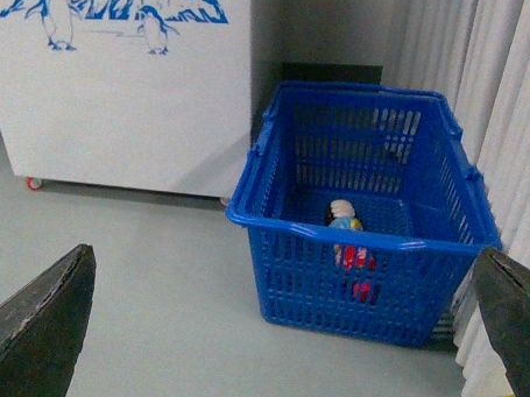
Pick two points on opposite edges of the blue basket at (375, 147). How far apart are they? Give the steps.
Physical size: about 33.2 cm
Edges: (237, 188), (496, 231)
Size in the image = sqrt((496 - 237)^2 + (231 - 188)^2) = 263 px
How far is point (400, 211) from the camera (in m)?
0.931
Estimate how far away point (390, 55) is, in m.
1.163
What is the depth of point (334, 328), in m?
0.716
